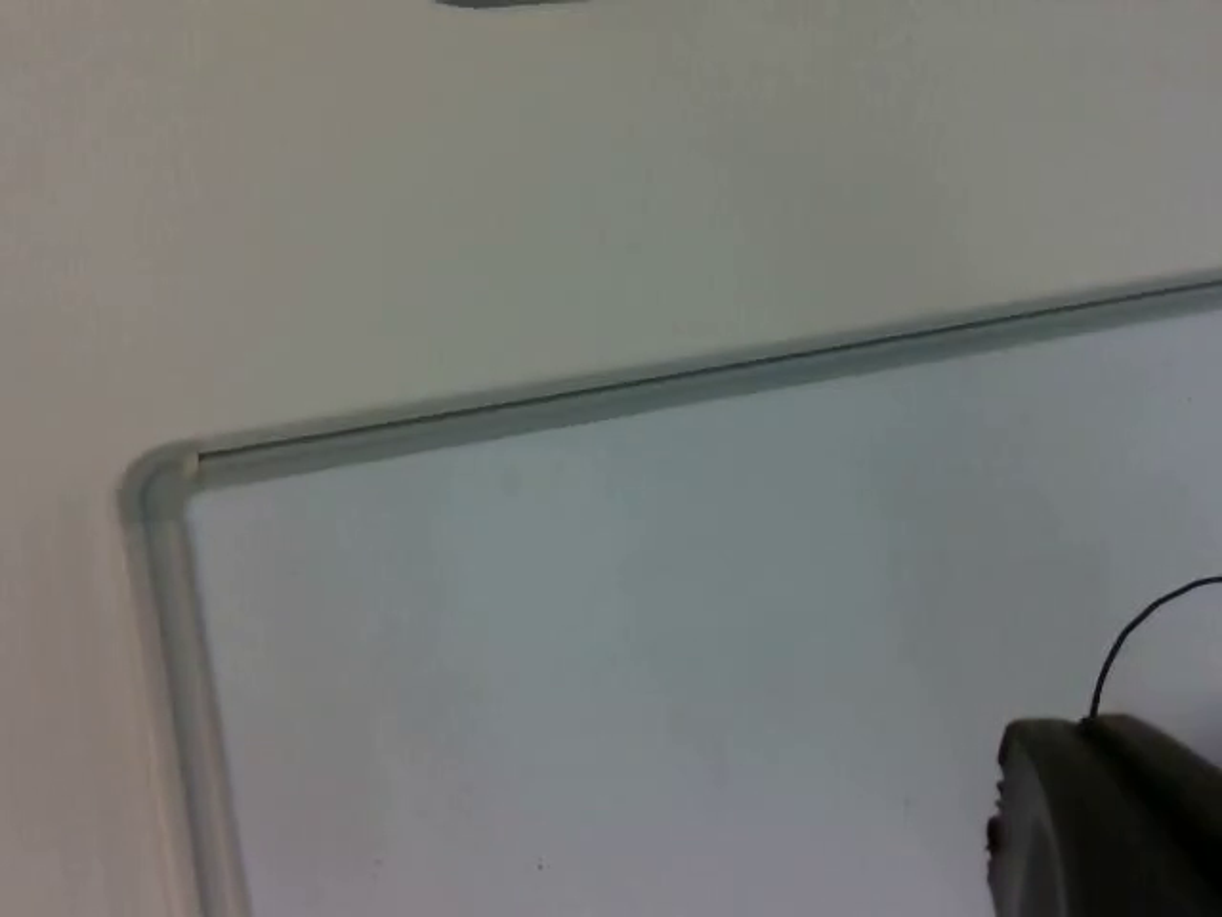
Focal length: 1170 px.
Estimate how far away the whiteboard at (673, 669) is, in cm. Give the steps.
Actual size ≈ 31.5 cm
Opposite edges: (183, 748), (1162, 591)
Apparent size = √((1162 - 183)² + (748 - 591)²) = 992 px
Distance from the camera = focal length × actual size / apparent size = 1170 × 31.5 / 992 = 37.2 cm
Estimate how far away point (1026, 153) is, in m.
0.49
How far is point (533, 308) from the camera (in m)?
0.41
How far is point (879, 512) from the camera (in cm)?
39.4
